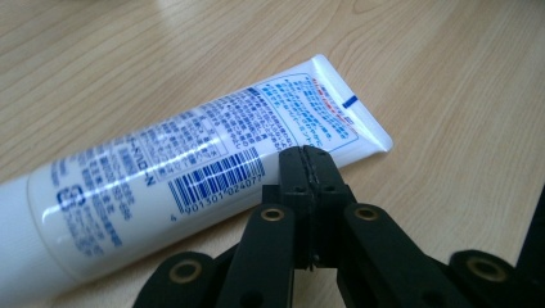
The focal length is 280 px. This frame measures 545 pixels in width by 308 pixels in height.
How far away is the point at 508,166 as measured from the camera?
141mm

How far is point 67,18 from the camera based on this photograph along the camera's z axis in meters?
0.152

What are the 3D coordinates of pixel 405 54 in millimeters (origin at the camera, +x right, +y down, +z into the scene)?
(79, -60, 165)

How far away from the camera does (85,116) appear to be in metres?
0.129

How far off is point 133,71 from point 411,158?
147mm

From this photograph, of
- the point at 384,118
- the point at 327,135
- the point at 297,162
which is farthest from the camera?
the point at 384,118

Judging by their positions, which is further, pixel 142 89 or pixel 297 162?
pixel 142 89

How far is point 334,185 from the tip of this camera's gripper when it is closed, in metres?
0.037

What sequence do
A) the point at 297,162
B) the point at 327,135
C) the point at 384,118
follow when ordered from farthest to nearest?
the point at 384,118, the point at 327,135, the point at 297,162

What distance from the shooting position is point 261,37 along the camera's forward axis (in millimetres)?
160

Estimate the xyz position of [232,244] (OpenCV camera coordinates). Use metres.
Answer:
(-0.017, 0.037, 0.113)

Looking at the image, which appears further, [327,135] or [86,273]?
[327,135]

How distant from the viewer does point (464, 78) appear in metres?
0.162

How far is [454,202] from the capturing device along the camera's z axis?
0.130 meters

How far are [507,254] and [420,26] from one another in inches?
5.44

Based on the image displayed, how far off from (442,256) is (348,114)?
0.073 m

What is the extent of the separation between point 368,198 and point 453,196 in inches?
1.65

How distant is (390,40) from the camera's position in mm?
169

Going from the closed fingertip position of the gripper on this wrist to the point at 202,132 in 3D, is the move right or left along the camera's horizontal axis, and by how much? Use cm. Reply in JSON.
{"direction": "left", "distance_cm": 3.7}

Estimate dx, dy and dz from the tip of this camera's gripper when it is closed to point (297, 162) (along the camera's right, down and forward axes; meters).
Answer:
(-0.002, -0.005, -0.026)

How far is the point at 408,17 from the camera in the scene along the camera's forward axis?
0.179 m

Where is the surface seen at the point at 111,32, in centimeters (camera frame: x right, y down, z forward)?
(-8.8, -6.6, 15.1)

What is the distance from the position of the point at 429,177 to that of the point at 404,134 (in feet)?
0.081

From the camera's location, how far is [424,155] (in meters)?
0.138

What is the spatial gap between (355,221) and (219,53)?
12.1cm

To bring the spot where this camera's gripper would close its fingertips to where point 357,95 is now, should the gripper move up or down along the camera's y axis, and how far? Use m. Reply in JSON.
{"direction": "up", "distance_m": 0.039}

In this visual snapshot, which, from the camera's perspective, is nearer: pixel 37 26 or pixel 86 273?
pixel 86 273
